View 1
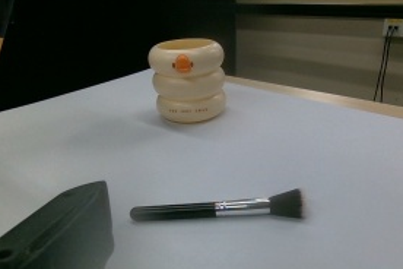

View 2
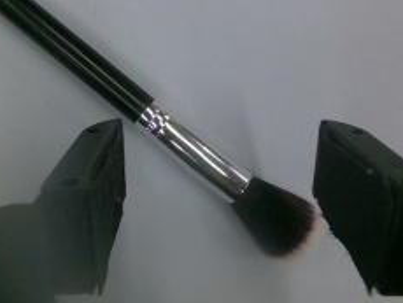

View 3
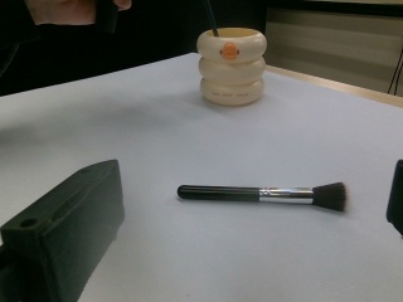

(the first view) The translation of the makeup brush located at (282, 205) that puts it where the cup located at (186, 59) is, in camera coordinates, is 10.0 cm left, 16.7 cm up and 13.0 cm forward.
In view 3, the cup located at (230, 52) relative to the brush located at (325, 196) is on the left.
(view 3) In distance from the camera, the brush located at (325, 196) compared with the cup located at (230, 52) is closer.
